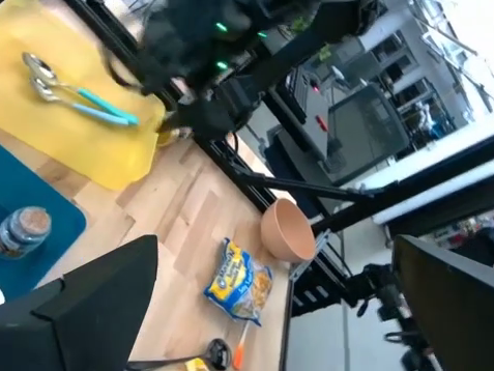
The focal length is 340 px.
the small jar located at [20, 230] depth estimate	323 mm
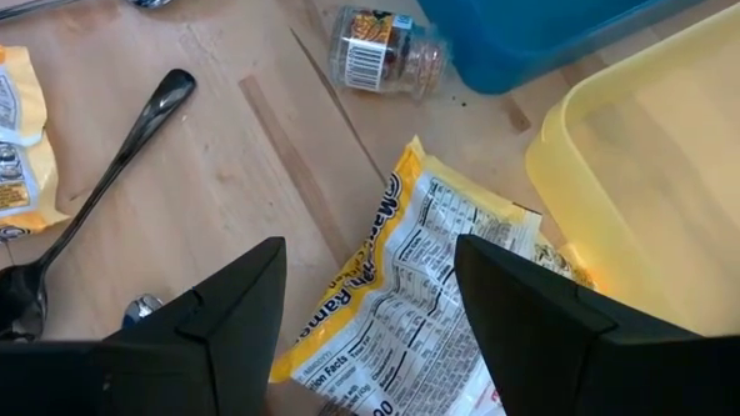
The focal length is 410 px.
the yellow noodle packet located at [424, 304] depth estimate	164 mm
